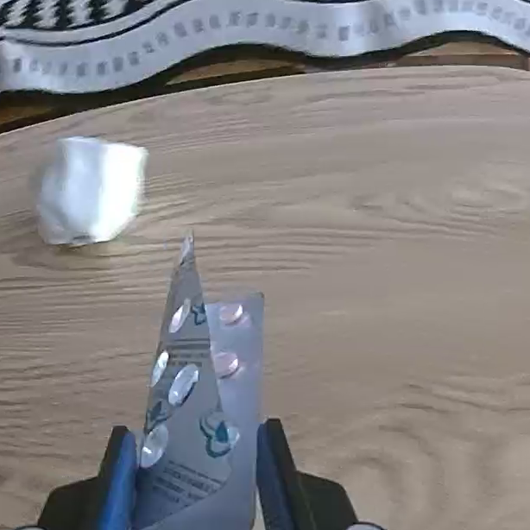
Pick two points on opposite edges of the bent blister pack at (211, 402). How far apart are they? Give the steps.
True size ≈ 2.8 cm
Edges: (148, 395), (260, 409)
Size in pixels = √((260 - 148)² + (409 - 395)²) = 113 px
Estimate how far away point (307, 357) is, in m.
0.245
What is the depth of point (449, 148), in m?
0.333
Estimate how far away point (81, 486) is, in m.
0.098
